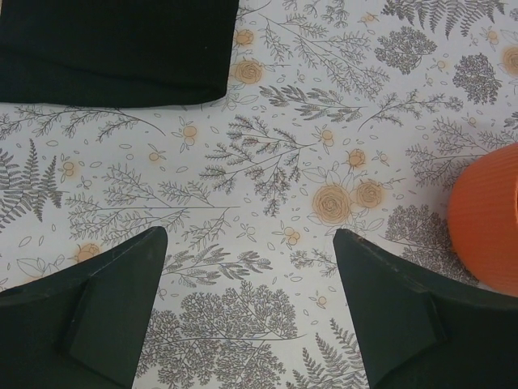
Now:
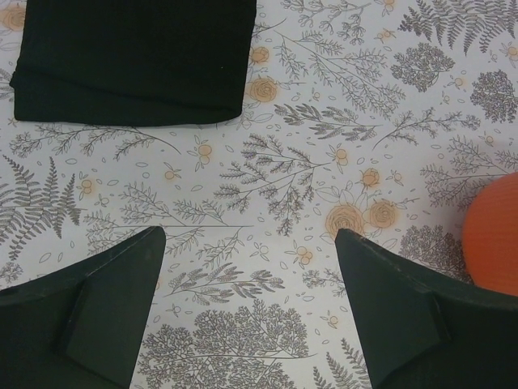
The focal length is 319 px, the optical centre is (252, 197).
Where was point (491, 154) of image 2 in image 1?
[474, 135]
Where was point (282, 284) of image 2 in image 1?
[269, 264]
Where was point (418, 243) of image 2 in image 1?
[405, 222]
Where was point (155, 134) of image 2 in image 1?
[139, 116]
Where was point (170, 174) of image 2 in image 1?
[154, 156]
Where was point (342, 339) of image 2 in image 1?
[331, 319]
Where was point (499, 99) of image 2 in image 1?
[481, 81]
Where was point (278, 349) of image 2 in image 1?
[267, 331]
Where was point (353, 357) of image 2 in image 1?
[342, 337]
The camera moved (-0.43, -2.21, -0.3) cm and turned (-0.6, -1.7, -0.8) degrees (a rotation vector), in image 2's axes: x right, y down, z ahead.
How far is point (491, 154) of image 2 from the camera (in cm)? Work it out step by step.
Match in image 1: (474, 135)
Lens distortion: small
Corrected for the turn = (474, 135) rotated by (0.6, 1.7, 0.8) degrees = (490, 133)
Parallax in y = 133 - 154 = -21 px
Pixels from centre = 133 - 197 = -64 px
Depth = (focal length * move down - pixels from centre * move ahead) / parallax = (319 * (-2.21) - (-64) * (-0.3)) / (-21) = (-704.99 - 19.2) / (-21) = -724.19 / (-21) = 34.5 cm
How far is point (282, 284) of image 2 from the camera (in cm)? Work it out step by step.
Match in image 1: (269, 264)
Lens distortion: small
Corrected for the turn = (269, 264) rotated by (0.6, 1.7, 0.8) degrees = (278, 261)
Parallax in y = 261 - 284 = -23 px
Pixels from centre = 261 - 197 = 64 px
Depth = (focal length * move down - pixels from centre * move ahead) / parallax = (319 * (-2.21) - 64 * (-0.3)) / (-23) = (-704.99 - (-19.2)) / (-23) = -685.79 / (-23) = 29.8 cm
